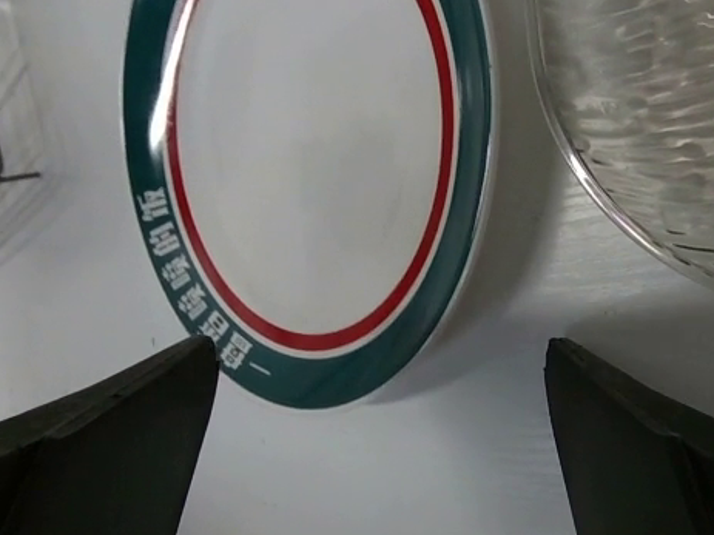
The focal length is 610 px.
What's the distance to the green-and-red-ringed plate seen at (312, 142) from the camera position? (in inches) Digits only.
7.8
Please compute the straight-line distance between the green-and-red-ringed plate seen at (312, 142) and the ribbed greyish plate seen at (697, 82). (in inches) Digits only.
4.6
How far is the spot at pixel (560, 100) to the spot at pixel (85, 353)? (in inches) Digits only.
12.7
How far into the scene is the spot at pixel (85, 353), counting from the camera? (in inches) Digits only.
14.5
Tell me the distance from the viewpoint to the ribbed greyish plate seen at (697, 82). (in inches) Digits only.
4.5
With the spot at pixel (660, 11) as zero, what's the depth of the spot at pixel (531, 33)? (in inches) Digits only.
0.8
How far off is the spot at pixel (699, 60) from whoever took this picture? (in inches) Digits only.
4.5
distance from camera to the spot at pixel (699, 272)? (in inches) Digits only.
4.5
